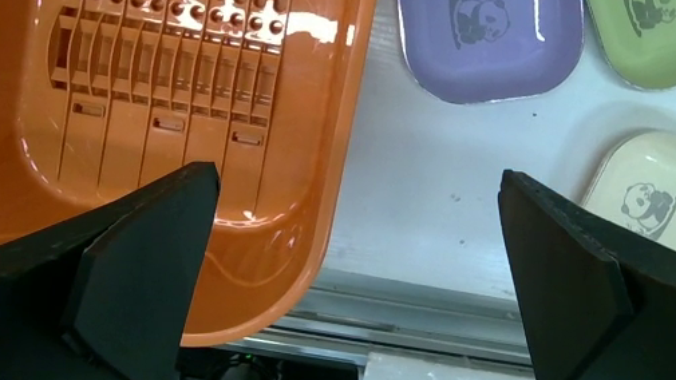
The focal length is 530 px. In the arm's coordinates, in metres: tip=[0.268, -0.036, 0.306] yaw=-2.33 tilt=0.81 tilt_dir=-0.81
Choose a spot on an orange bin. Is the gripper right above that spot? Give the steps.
Orange bin: at (350, 60)
Where the gripper would land: (351, 131)
Gap right in the picture: about -0.002 m
Gap up in the picture: about 0.037 m
Picture right, in the arm's axes = (cos(yaw), sin(yaw)) = (cos(-2.33), sin(-2.33)) = (-0.688, -0.725)
Picture up, in the arm's axes = (-sin(yaw), cos(yaw)) = (0.725, -0.688)
Move = gap right * picture right + gap up * picture up = -0.002 * (-0.688, -0.725) + 0.037 * (0.725, -0.688) = (0.028, -0.024) m
Target = tip + move = (0.268, -0.036) + (0.028, -0.024) = (0.296, -0.060) m
Distance to move = sqrt(0.028^2 + (-0.024)^2) = 0.037 m
Lined up (within 0.02 m)? 0.037 >= 0.02, so no
